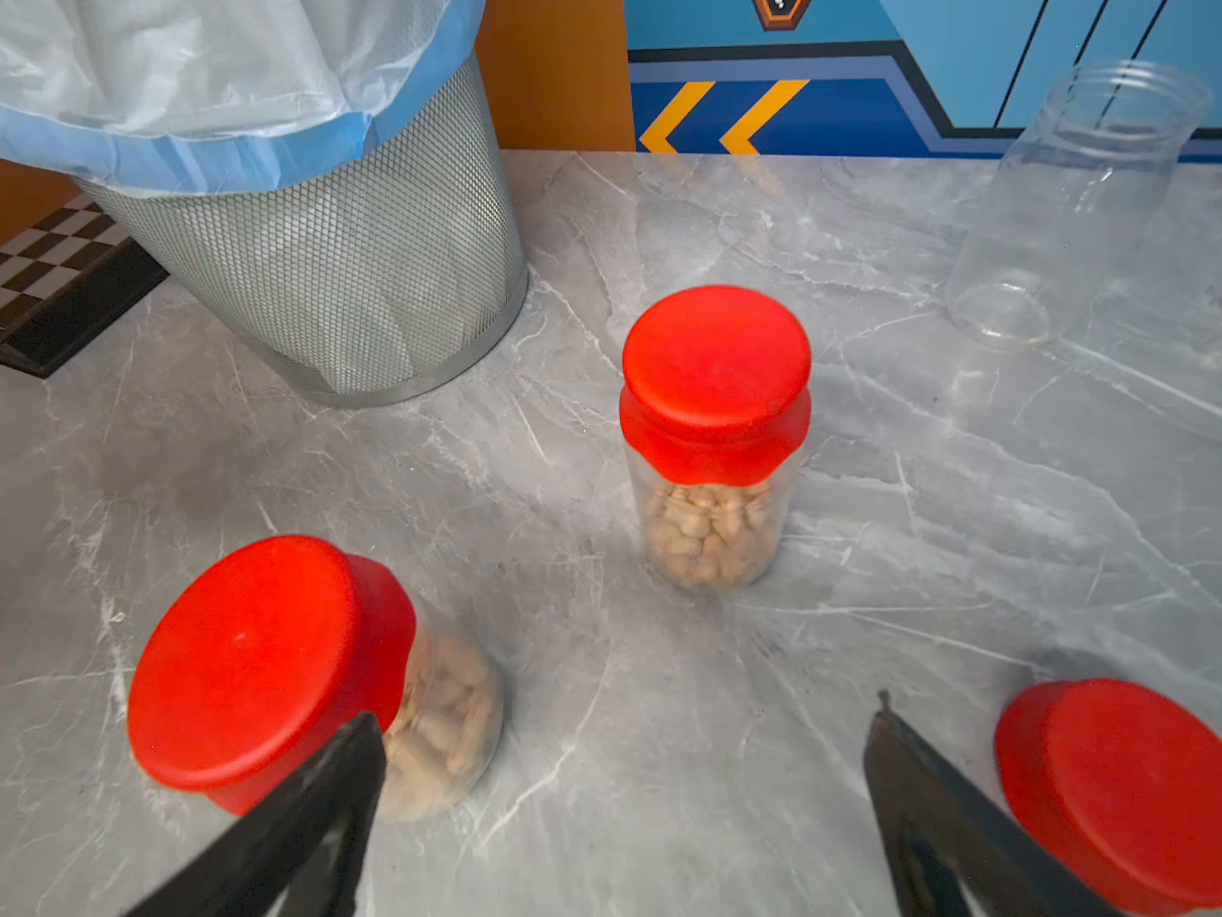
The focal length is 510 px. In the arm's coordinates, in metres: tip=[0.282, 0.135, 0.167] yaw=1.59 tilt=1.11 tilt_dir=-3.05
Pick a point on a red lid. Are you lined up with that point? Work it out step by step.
Red lid: at (718, 351)
Spot straight below the gripper: (677, 808)
Gap right in the image ≈ 0.028 m
Gap up in the image ≈ 0.113 m
Image right, in the arm's axes = (cos(yaw), sin(yaw)) = (cos(1.59), sin(1.59)) = (-0.019, 1.000)
Image up, in the arm's axes = (-sin(yaw), cos(yaw)) = (-1.000, -0.019)
Move = gap right * image right + gap up * image up = 0.028 * (-0.019, 1.000) + 0.113 * (-1.000, -0.019) = (-0.114, 0.026) m
New position = tip + move = (0.282, 0.135) + (-0.114, 0.026) = (0.168, 0.161) m
Distance to move = sqrt((-0.114)^2 + 0.026^2) = 0.117 m
Lined up (within 0.02 m)? 0.117 >= 0.02, so no
